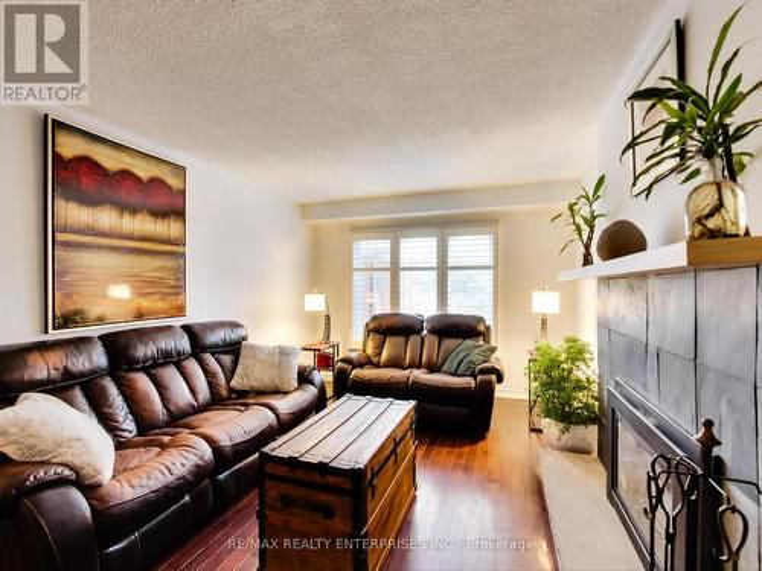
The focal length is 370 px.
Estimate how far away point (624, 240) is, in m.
1.720
